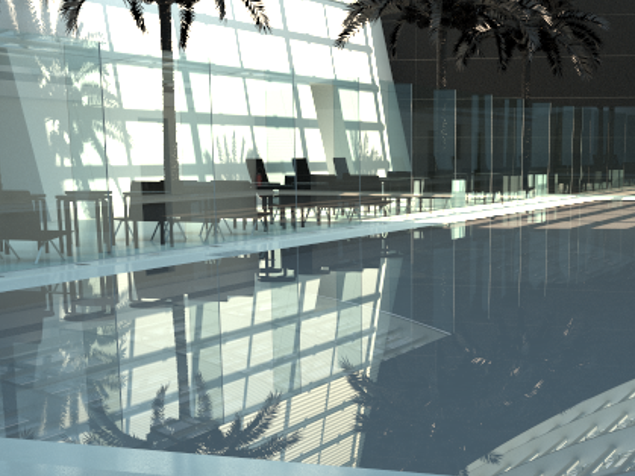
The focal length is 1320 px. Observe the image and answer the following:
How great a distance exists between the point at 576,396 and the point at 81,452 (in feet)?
9.84

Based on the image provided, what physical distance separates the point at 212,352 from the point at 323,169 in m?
14.4

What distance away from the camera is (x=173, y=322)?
11.4 metres

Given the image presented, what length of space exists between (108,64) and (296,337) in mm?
8227

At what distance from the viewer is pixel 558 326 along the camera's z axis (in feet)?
35.9

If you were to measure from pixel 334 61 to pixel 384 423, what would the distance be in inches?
1380

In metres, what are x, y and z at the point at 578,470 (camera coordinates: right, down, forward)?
(1.18, 1.04, 5.88)

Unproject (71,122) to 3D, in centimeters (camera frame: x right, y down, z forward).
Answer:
(-295, -133, 1699)

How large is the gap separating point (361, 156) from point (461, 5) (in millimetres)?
8577

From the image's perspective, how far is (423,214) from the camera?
28.7 metres

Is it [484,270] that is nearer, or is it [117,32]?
[484,270]

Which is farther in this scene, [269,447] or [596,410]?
[596,410]

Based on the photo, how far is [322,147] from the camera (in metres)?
23.8

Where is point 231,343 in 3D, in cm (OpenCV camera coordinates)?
(-65, 79, 1012)

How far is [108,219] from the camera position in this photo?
1767 centimetres

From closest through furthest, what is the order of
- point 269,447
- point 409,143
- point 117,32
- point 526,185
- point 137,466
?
point 137,466 < point 269,447 < point 409,143 < point 117,32 < point 526,185

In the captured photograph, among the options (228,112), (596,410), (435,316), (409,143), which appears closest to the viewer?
(596,410)

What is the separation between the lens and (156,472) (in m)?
5.89

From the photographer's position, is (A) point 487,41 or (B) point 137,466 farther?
(A) point 487,41

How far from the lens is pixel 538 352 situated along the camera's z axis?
951 centimetres

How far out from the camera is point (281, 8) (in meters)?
38.8

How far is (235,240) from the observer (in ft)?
68.5

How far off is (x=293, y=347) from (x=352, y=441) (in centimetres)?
331
